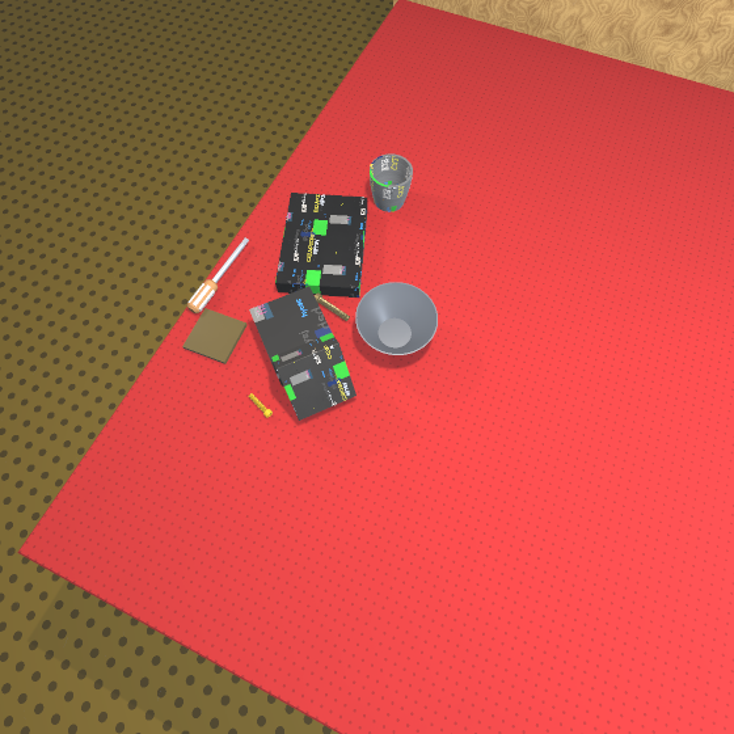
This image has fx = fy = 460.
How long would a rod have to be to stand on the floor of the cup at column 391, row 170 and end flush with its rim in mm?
46

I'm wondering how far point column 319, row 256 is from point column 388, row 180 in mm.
160

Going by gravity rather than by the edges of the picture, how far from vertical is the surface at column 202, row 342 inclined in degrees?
90

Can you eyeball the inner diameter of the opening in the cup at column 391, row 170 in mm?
50

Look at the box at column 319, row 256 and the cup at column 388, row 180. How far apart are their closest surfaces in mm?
8

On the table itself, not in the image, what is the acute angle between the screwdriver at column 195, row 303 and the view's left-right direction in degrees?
62

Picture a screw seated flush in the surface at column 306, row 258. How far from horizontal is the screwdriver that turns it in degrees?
90

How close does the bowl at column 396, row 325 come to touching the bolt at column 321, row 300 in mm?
27

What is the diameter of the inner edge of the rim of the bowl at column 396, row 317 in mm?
91

